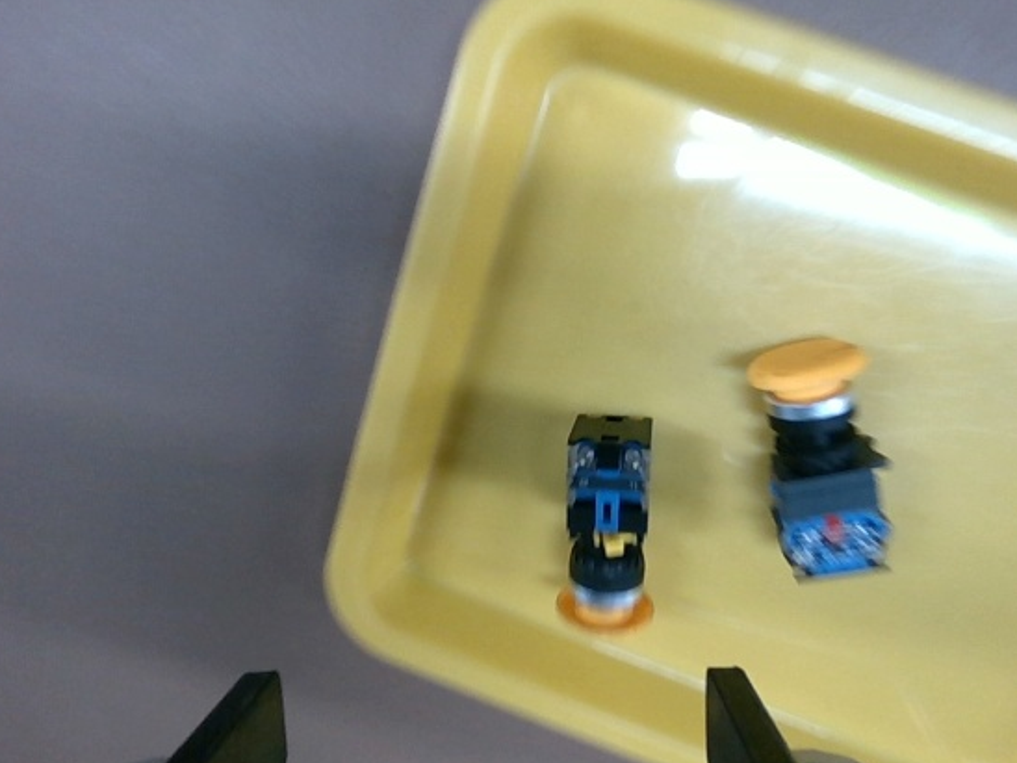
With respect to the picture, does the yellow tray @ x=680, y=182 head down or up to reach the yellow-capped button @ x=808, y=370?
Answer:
Down.
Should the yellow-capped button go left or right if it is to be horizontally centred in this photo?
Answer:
Left.
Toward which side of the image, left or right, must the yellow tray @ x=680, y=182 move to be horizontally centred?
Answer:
Left.
